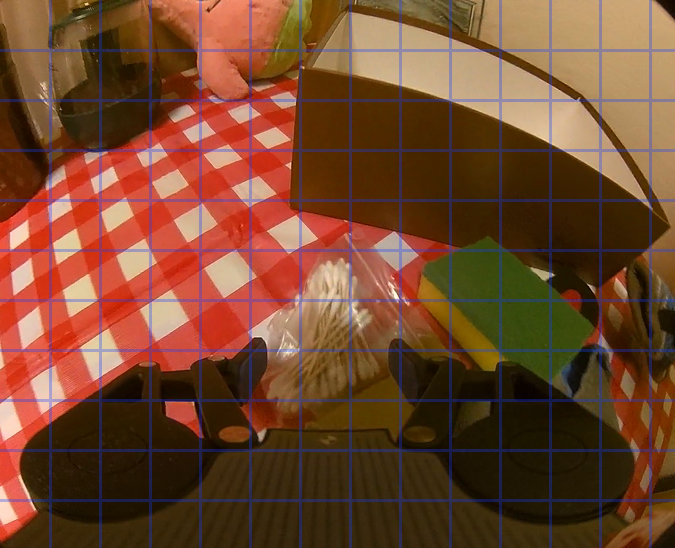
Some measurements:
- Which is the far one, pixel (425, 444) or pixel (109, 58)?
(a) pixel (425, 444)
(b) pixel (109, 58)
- (b)
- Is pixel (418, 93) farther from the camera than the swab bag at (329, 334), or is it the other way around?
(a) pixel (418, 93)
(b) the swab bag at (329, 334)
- (b)
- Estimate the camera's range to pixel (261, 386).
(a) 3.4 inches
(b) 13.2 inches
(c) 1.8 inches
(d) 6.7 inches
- (d)
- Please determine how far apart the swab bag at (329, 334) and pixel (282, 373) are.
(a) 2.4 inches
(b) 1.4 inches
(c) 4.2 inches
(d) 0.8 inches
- (b)
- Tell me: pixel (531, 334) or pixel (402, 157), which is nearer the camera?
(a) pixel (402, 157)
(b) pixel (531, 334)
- (b)
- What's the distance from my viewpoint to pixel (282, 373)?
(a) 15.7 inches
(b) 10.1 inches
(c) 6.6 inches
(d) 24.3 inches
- (c)
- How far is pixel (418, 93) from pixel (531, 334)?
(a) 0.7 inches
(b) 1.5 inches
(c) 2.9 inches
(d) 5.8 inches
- (d)
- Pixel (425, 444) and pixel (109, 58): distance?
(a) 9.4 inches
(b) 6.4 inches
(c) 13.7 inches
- (c)
